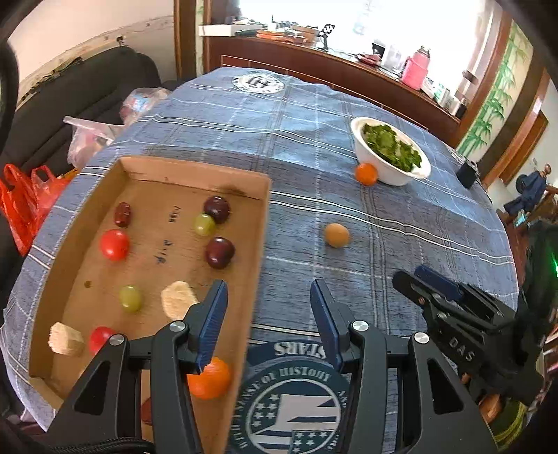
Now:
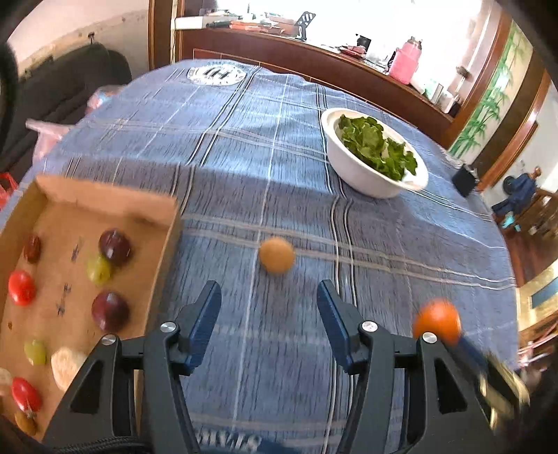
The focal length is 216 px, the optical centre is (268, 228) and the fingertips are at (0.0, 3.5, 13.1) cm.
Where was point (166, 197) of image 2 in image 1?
[262, 175]
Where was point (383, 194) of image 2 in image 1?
[397, 182]
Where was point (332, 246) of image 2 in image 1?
[364, 215]
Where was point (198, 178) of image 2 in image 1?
[270, 166]
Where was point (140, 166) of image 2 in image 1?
[223, 155]
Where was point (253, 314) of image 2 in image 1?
[320, 252]
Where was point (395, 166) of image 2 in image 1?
[406, 161]
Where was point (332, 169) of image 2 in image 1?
[360, 163]
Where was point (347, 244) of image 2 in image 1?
[374, 215]
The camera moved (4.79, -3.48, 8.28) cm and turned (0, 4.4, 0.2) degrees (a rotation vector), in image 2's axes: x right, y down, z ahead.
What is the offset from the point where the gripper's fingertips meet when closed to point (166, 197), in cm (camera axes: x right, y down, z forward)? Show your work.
In image 1: (262, 175)
Lens distortion: too large to triangulate
Depth by eye: about 14.1 cm
Right of the camera: about -7.3 cm
Down from the camera: about -2.2 cm
From the fingertips = (right, down, depth) - fingertips = (-7.3, -2.2, 14.1) - (0.0, 3.5, 13.1) = (-7.3, -5.7, 1.0) cm
Would the fingertips close on that exact spot? no
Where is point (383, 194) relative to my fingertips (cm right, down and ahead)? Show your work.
In image 1: (397, 182)
Lens distortion: too large to triangulate
Depth by eye: about 21.5 cm
Right of the camera: about 12.9 cm
Down from the camera: about -3.8 cm
From the fingertips = (right, down, depth) - fingertips = (12.9, -3.8, 21.5) - (0.0, 3.5, 13.1) = (12.9, -7.3, 8.4) cm
Would the fingertips close on that exact spot? no
